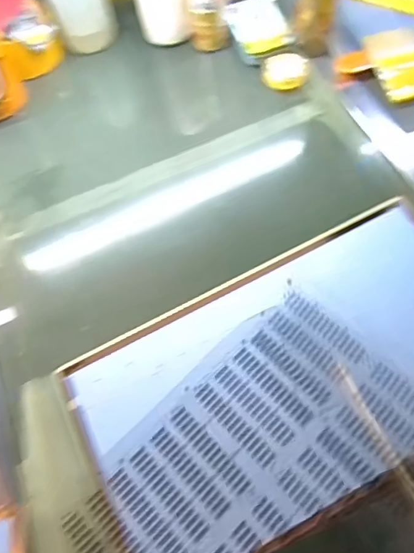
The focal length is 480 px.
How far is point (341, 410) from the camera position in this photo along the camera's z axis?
41.2 centimetres

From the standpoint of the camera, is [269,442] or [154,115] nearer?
[269,442]

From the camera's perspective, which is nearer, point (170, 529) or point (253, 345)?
point (170, 529)

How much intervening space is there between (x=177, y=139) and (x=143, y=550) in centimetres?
59.3

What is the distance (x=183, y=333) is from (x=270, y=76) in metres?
0.344

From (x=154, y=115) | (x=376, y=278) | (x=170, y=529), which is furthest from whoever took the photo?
(x=154, y=115)

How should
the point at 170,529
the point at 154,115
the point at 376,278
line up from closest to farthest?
the point at 170,529 → the point at 376,278 → the point at 154,115

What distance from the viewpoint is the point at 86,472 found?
41.8cm

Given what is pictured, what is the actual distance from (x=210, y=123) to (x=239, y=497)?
0.559 m

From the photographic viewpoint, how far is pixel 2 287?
1.738 feet

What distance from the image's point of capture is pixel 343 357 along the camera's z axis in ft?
1.379

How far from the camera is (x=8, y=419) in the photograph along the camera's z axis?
45.0 cm

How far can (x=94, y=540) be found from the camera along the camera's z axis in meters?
0.391

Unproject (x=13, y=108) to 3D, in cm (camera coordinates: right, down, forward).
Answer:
(-25.5, -22.2, 62.9)

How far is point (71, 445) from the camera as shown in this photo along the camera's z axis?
1.402 ft

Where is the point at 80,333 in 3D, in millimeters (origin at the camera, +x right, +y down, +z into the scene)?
(-159, 72, 604)

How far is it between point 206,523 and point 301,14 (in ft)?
1.863

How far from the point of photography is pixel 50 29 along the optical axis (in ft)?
2.039

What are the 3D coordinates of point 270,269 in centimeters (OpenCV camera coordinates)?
(6.9, -0.8, 51.5)

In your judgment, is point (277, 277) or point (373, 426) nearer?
point (373, 426)

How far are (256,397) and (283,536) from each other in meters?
0.109

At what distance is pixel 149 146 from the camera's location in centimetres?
78.5

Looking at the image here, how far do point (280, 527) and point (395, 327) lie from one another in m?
0.219
